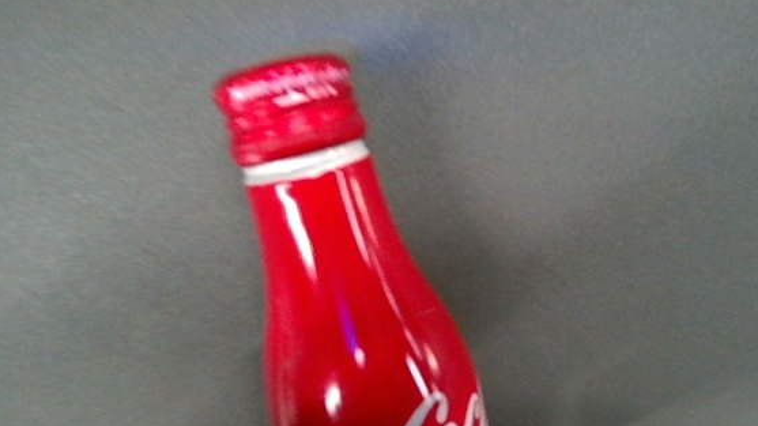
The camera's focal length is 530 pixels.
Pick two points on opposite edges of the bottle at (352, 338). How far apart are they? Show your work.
True size ≈ 4.6 cm
Endpoints: (265, 354), (454, 321)
Size in pixels = √((454 − 265)² + (354 − 321)²) = 192 px
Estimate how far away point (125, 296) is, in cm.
13.9
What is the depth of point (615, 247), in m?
0.15
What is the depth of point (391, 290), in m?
0.12
